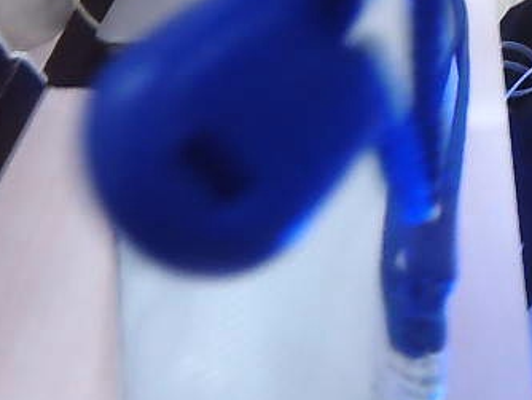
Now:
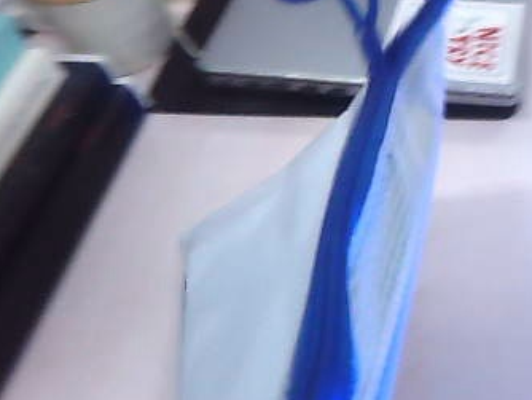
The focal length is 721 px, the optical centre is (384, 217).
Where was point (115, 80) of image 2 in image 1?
[10, 54]
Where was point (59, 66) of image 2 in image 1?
out of view
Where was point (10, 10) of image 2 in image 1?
out of view
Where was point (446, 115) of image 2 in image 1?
hidden
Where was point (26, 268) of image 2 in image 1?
out of view
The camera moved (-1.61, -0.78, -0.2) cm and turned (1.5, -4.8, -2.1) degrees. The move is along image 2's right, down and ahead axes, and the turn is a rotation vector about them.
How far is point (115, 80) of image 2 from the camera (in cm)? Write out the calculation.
Match in image 1: (10, 54)
Lens distortion: small
Corrected for the turn = (10, 54) rotated by (-1.5, 4.8, 2.1) degrees = (91, 68)
Parallax in x = 91 - 115 = -24 px
Pixels from centre = 91 - 384 = -293 px
Depth = (focal length · move right - pixels from centre · move ahead) / parallax = (721 · (-1.61) - (-293) · (-0.2)) / (-24) = (-1160.81 - 58.6) / (-24) = -1219.41 / (-24) = 50.8 cm
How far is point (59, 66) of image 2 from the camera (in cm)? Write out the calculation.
Match in image 1: out of view, so can't triangulate
Depth by eye ≈ 48.5 cm
